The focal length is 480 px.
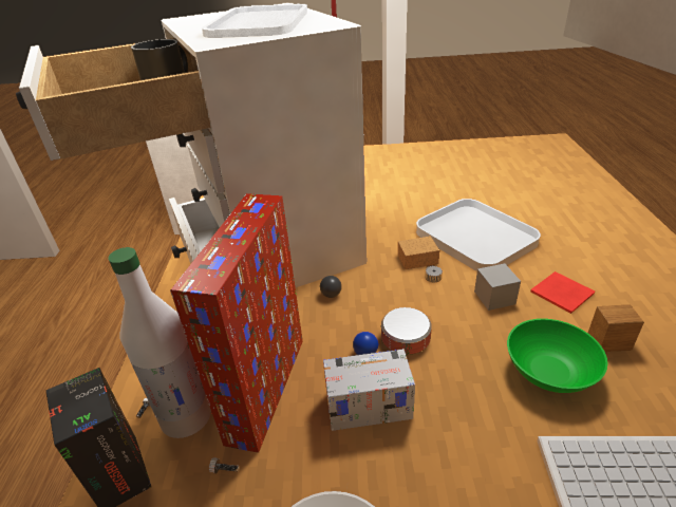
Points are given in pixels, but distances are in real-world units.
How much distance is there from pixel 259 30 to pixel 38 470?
135.9 centimetres

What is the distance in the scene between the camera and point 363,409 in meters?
0.67

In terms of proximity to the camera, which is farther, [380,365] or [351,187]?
[351,187]

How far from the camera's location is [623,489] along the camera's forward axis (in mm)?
578

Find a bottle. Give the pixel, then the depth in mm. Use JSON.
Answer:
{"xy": [158, 352], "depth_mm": 591}

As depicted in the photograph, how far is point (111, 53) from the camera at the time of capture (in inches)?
33.82

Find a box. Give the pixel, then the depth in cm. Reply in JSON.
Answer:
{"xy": [243, 319], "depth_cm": 56.9}

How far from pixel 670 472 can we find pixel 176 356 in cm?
63.7

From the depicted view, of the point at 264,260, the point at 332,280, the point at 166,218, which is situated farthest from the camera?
the point at 166,218

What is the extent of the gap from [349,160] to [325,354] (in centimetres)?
34.4

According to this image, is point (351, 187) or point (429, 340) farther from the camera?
point (351, 187)

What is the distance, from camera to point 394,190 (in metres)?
1.26

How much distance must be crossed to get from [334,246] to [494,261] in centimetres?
33.4

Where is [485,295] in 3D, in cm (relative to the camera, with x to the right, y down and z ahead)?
(26.9, 7.6, 86.9)

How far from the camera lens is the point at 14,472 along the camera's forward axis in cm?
134.9

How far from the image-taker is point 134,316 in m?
0.57

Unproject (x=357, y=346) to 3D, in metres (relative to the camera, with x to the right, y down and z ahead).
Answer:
(0.032, 0.152, 0.772)

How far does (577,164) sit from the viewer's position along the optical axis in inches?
51.99

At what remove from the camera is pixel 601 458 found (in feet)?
2.00
